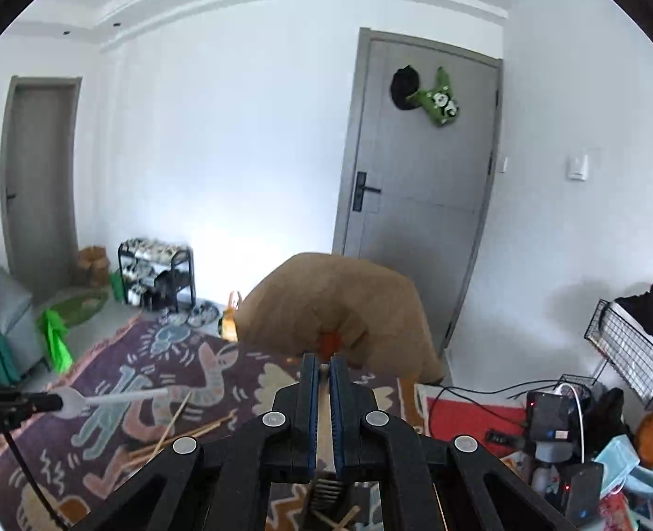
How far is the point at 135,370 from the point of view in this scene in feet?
1.493

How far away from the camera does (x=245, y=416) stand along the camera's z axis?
41.6 centimetres

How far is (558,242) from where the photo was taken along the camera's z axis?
29.58 inches

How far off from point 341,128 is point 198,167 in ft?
3.189

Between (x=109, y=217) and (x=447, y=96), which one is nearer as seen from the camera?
(x=447, y=96)

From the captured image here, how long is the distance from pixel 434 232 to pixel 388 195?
34.8 centimetres

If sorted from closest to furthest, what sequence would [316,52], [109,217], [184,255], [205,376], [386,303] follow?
[205,376]
[386,303]
[316,52]
[184,255]
[109,217]

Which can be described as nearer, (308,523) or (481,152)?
(308,523)

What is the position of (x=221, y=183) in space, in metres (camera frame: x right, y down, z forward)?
(-0.676, -0.540, 1.738)

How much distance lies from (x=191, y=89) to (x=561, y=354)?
238.7 centimetres

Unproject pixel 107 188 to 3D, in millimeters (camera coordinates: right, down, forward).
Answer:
(-1889, -721, 1903)

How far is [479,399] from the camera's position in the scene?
508mm

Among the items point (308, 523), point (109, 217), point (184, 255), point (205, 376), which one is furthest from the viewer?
point (109, 217)

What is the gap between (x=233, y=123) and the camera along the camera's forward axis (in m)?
1.598

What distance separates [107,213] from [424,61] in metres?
2.680

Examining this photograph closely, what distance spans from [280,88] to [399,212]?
1036mm

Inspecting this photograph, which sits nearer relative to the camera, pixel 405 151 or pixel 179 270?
pixel 405 151

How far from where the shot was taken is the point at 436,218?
1.574 m

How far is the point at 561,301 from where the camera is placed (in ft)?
2.270

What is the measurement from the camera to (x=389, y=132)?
1.471 metres

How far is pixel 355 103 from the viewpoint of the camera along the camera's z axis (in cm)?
144.7

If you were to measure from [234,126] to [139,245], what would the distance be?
1091mm

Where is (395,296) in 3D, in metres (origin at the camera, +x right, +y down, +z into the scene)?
(0.167, 0.074, 0.680)
